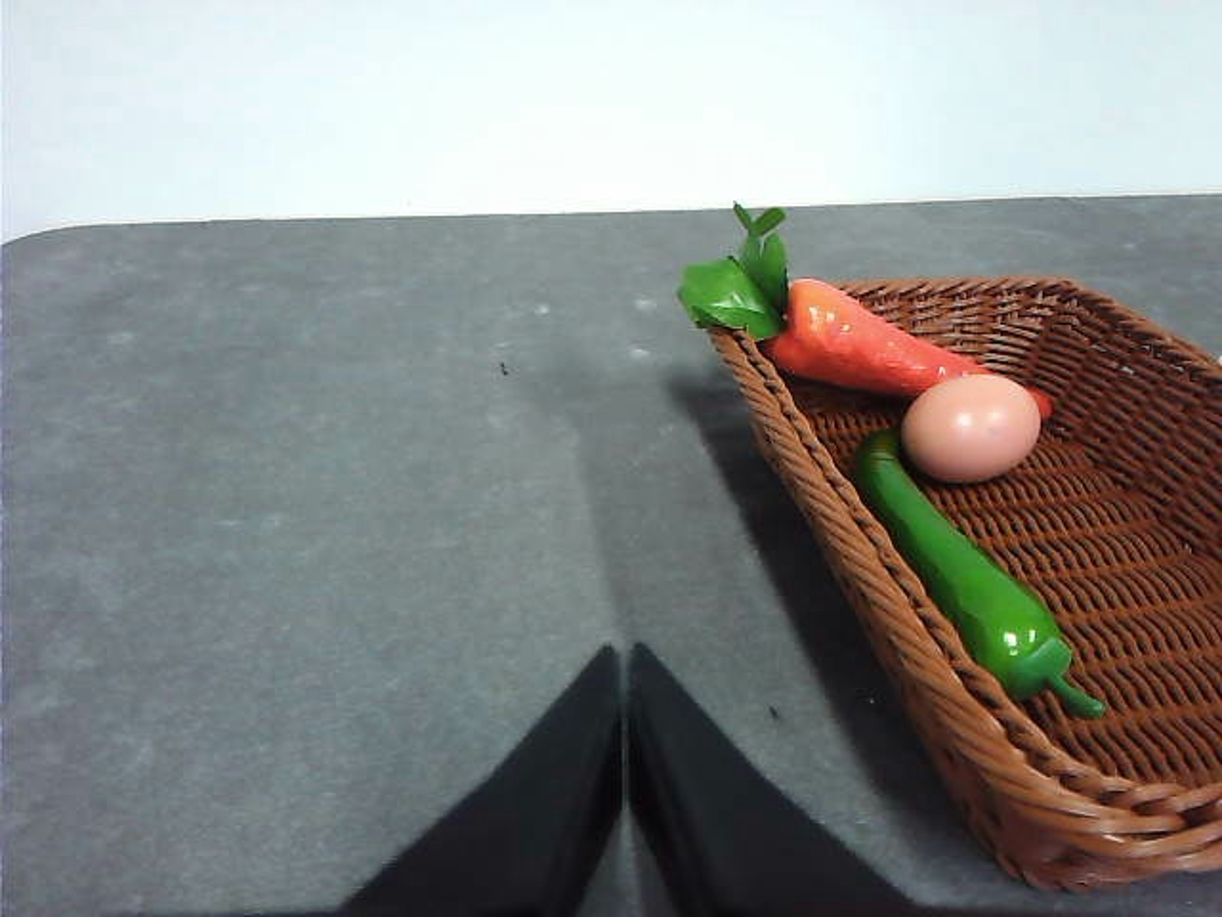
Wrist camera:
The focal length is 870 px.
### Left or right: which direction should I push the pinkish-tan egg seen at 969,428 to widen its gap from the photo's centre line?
right

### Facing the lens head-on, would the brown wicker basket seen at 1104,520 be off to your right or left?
left

